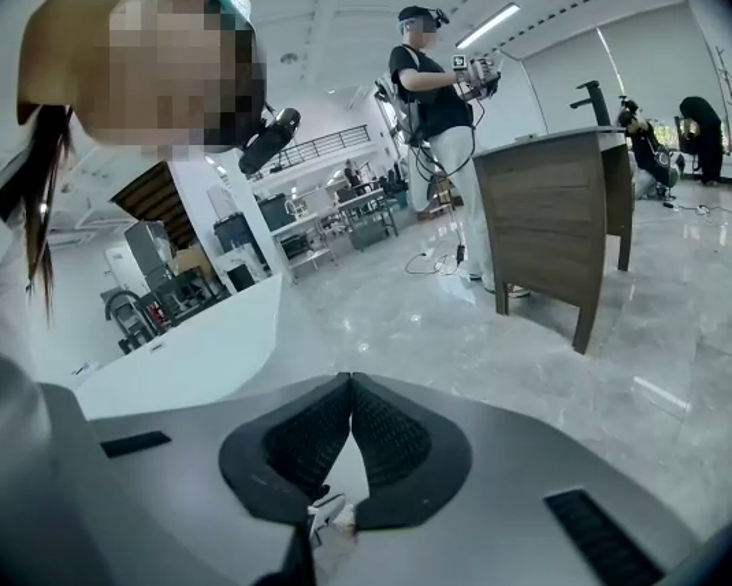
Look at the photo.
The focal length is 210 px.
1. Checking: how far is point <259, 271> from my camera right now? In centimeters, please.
Approximately 255.7 centimeters
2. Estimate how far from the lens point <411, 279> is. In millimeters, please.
Approximately 1666 millimeters
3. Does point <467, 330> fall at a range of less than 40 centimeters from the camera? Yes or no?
No
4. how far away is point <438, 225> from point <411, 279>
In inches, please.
Approximately 65.5 inches
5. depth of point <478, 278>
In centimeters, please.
Approximately 130.5 centimeters
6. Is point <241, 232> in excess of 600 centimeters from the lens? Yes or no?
No
